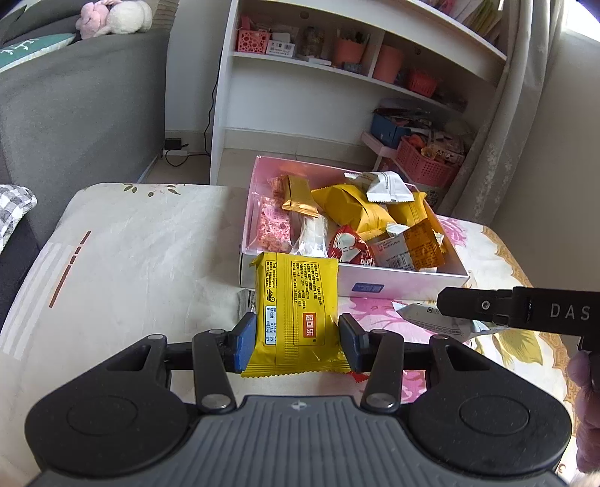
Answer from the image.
Tell me the distance from the camera to pixel (508, 175).
I'd estimate 75.6 centimeters.
How far into the scene is pixel (150, 193), counting from the camera?
32.7 centimeters.
Range to pixel (140, 62)?
Pixel (140, 62) sits about 52.8 centimeters away.
Is pixel (65, 193) at less than 20 centimeters from the camera? (yes/no)
no
Range to pixel (286, 185)?
Depth: 33.9 centimeters.
